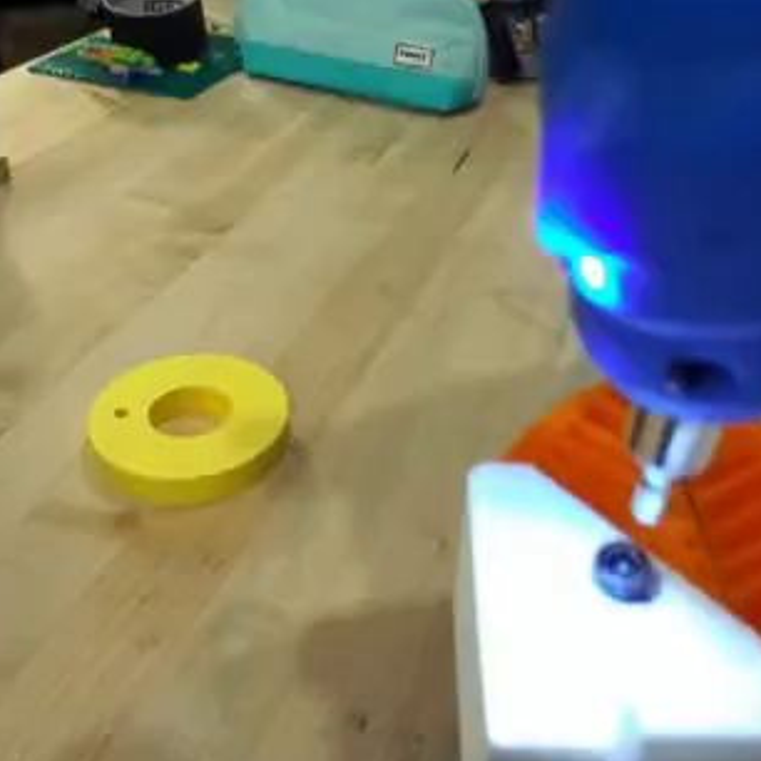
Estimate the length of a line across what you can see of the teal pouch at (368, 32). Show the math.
True span ≈ 22.2 cm
Edge pixels: (241, 12), (486, 52)
Span in pixels = √((486 − 241)² + (52 − 12)²) = 248 px
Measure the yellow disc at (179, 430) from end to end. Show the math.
True span ≈ 8.6 cm
Edge pixels: (88, 430), (284, 430)
Span in pixels = 284 − 88 = 196 px
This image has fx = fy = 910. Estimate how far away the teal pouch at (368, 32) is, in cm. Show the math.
Distance = focal length × true span / span in pixels = 910 × 22.2 / 248 = 81.5 cm
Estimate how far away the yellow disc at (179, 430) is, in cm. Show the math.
Distance = focal length × true span / span in pixels = 910 × 8.6 / 196 = 39.9 cm
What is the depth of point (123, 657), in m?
0.325
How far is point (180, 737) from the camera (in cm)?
30.2
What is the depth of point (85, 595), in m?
0.347
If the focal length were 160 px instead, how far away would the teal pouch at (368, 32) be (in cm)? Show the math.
Distance = focal length × true span / span in pixels = 160 × 22.2 / 248 = 14.3 cm
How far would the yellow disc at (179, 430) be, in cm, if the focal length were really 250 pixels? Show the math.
Distance = focal length × true span / span in pixels = 250 × 8.6 / 196 = 11.0 cm
